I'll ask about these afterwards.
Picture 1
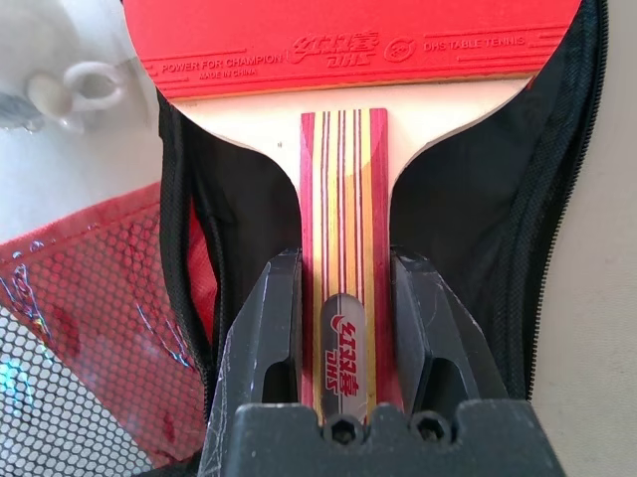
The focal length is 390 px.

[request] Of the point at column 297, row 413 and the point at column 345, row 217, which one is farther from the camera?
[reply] The point at column 345, row 217, I'd say.
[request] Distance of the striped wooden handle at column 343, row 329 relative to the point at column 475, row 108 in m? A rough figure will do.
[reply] Best guess: 0.07m.
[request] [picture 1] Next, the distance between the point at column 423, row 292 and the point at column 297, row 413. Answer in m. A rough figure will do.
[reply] Roughly 0.05m in a straight line.
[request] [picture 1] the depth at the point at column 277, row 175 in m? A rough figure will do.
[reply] Roughly 0.16m from the viewpoint.
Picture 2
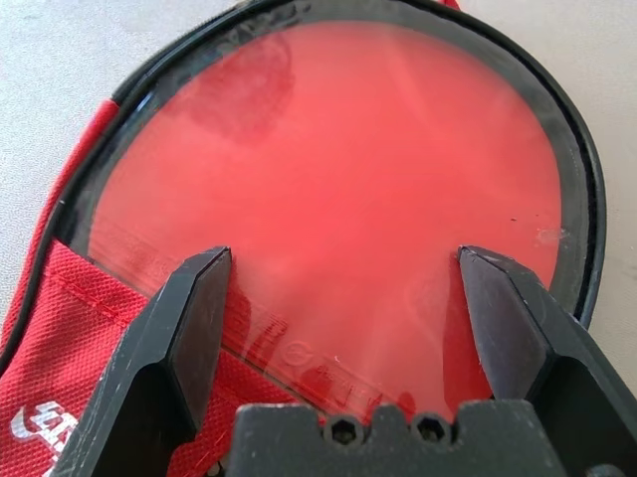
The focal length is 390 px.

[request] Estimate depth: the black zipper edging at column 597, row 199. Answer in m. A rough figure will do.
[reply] Depth: 0.13m.
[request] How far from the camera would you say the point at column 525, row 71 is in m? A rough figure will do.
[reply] Roughly 0.16m.
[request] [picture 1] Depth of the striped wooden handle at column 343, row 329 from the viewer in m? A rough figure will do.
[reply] 0.11m.
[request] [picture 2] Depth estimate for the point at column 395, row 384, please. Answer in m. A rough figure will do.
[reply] The depth is 0.12m.
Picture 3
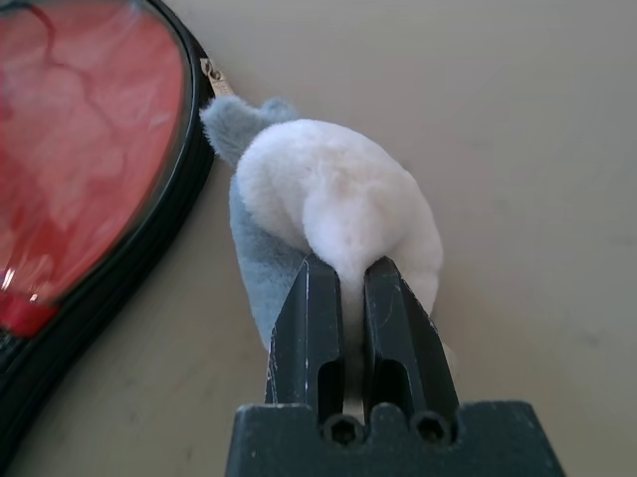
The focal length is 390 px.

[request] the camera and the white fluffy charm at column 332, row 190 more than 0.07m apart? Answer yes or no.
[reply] Yes.
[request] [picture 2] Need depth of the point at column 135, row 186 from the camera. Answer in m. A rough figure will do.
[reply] Roughly 0.14m from the viewpoint.
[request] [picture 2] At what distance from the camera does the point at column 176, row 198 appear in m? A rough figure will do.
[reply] I'd estimate 0.14m.
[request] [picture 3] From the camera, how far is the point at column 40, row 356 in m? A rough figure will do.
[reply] About 0.15m.
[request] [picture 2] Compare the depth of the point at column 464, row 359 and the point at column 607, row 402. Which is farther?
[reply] The point at column 464, row 359 sits farther back.
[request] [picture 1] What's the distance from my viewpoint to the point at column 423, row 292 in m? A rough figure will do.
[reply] That's 0.09m.
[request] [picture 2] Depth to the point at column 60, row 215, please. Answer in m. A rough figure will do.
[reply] I'd estimate 0.14m.
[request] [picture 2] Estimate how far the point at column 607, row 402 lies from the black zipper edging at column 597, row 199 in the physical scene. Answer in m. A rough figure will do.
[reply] That's roughly 0.09m.
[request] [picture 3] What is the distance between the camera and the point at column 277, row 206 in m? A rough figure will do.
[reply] Looks like 0.12m.
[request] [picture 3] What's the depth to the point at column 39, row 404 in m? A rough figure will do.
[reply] Depth: 0.15m.
